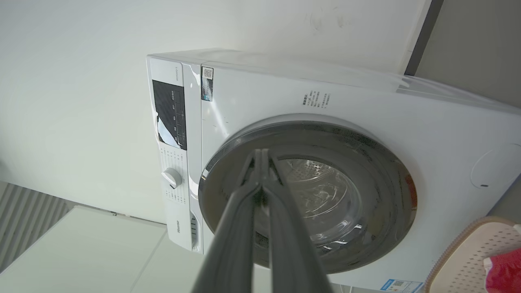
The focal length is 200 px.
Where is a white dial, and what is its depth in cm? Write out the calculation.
Position in the image: (171, 174)
Opposite edges: (166, 169), (179, 185)
Span in the image = sqrt((179 - 166)^2 + (185 - 169)^2) = 21 px
True span ≈ 5.5 cm
Distance from the camera = focal length * true span / span in the image = 200 * 5.5 / 21 = 52.4 cm
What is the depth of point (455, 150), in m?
0.39
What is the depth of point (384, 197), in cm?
40.9
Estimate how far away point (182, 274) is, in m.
1.10
